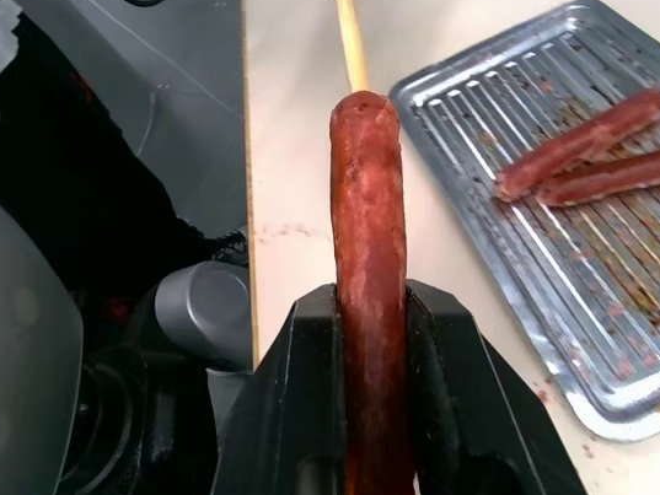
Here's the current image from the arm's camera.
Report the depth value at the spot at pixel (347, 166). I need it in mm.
91 millimeters
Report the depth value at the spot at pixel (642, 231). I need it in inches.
8.2 inches
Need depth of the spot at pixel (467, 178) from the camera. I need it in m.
0.250 meters
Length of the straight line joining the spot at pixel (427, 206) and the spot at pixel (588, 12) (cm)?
14.5 centimeters
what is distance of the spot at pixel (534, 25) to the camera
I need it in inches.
11.0 inches
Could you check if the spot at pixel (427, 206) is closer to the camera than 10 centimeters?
no
